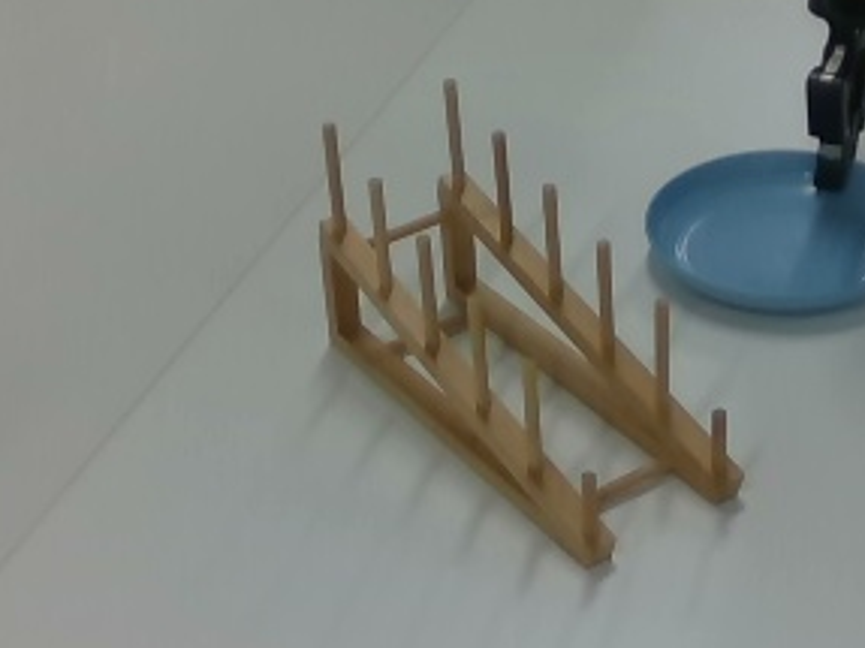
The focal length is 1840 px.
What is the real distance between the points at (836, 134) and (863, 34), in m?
0.073
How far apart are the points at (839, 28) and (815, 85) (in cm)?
4.5
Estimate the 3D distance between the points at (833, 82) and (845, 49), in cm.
3.1
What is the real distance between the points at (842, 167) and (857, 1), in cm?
13.1
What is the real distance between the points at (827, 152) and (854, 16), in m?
0.108
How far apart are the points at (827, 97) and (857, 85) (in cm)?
4.2
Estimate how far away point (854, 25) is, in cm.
130.7
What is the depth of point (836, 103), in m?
1.314
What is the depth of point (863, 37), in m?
1.323
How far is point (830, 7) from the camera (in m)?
1.312
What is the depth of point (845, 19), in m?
1.308
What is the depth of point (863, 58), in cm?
133.0
